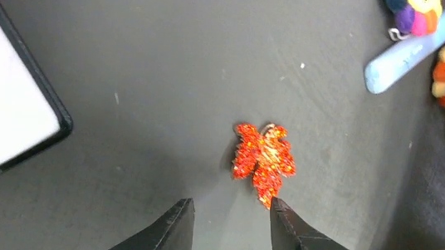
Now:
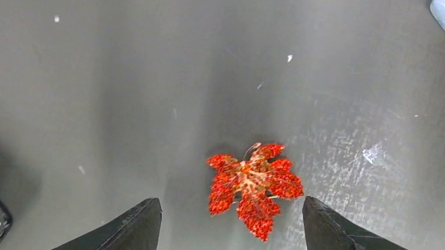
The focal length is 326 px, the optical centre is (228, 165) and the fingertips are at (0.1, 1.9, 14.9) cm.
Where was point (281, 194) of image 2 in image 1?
[283, 170]
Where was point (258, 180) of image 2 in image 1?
[271, 154]
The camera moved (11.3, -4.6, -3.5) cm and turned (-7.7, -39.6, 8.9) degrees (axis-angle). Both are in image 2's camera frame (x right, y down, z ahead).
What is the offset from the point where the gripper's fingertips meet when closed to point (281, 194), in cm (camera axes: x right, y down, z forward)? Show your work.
Same point in image 1: (283, 170)
Lens distortion: small
With the camera's turn undone = (283, 170) rotated by (7.7, 39.6, -8.9) degrees = (603, 77)
Disparity in x = 603 - 281 = 322 px
Pixels from centre = 603 - 228 = 375 px
Depth = (focal length * move right - pixels from centre * move ahead) / disparity = (326 * 11.3 - 375 * (-3.5)) / 322 = (3683.8 - (-1312.5)) / 322 = 4996.3 / 322 = 15.5 cm
Right of the camera = (x - centre x) * depth / focal length = (281 - 228) * 15.5 / 326 = 2.5 cm
Down from the camera = (y - centre y) * depth / focal length = (194 - 165) * 15.5 / 326 = 1.4 cm
From the fingertips = (right, down, depth) - fingertips = (2.5, 1.4, 15.5) - (0.1, 1.9, 14.9) = (2.4, -0.5, 0.6) cm
Between the fingers? maybe
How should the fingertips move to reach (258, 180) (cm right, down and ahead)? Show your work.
Same point in image 1: (271, 154)
Lens distortion: small
With the camera's turn undone = (271, 154) rotated by (7.7, 39.6, -8.9) degrees = (574, 59)
Disparity in x = 574 - 258 = 316 px
Pixels from centre = 574 - 228 = 346 px
Depth = (focal length * move right - pixels from centre * move ahead) / disparity = (326 * 11.3 - 346 * (-3.5)) / 316 = (3683.8 - (-1211)) / 316 = 4894.8 / 316 = 15.5 cm
Right of the camera = (x - centre x) * depth / focal length = (258 - 228) * 15.5 / 326 = 1.4 cm
Down from the camera = (y - centre y) * depth / focal length = (180 - 165) * 15.5 / 326 = 0.7 cm
From the fingertips = (right, down, depth) - fingertips = (1.4, 0.7, 15.5) - (0.1, 1.9, 14.9) = (1.3, -1.2, 0.6) cm
Between the fingers? maybe
